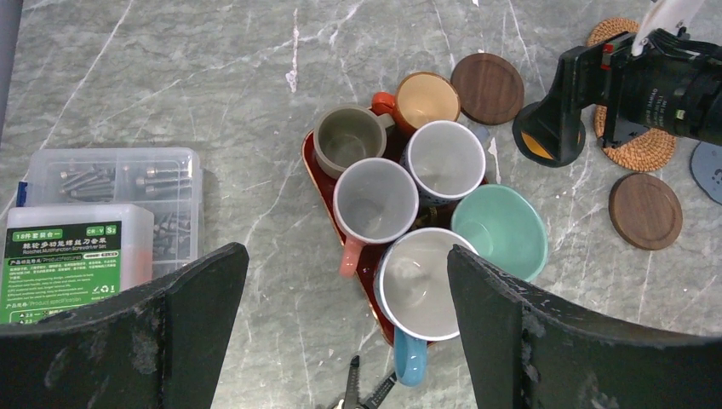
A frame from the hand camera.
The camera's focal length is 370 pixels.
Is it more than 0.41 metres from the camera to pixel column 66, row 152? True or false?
False

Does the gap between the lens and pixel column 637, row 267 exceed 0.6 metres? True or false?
False

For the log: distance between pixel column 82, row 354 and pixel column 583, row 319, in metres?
Just about 0.095 metres.

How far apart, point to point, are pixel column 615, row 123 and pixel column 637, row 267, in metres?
Best guess: 0.195 metres.

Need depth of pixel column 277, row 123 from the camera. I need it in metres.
I'd say 0.390 metres.

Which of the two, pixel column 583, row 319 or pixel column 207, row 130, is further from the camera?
I'd go with pixel column 207, row 130.

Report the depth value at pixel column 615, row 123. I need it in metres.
About 0.315 metres from the camera.

